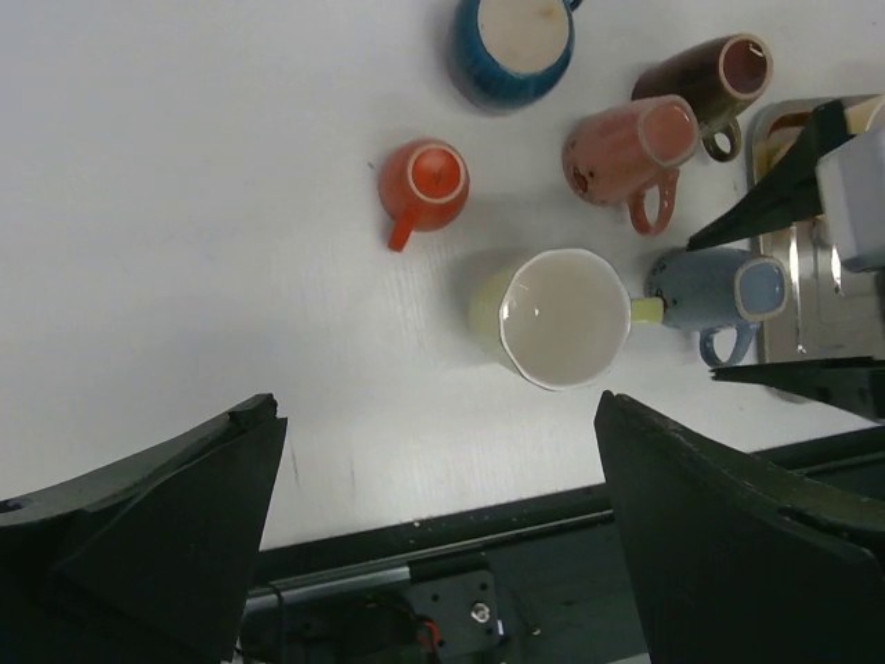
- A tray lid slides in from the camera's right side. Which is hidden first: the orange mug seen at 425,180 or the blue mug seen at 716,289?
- The blue mug.
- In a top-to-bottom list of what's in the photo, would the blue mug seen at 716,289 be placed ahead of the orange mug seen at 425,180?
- No.
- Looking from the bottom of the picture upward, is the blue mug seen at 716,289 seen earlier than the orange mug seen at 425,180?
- Yes.
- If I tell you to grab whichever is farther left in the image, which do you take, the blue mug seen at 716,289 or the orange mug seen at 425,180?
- The orange mug.
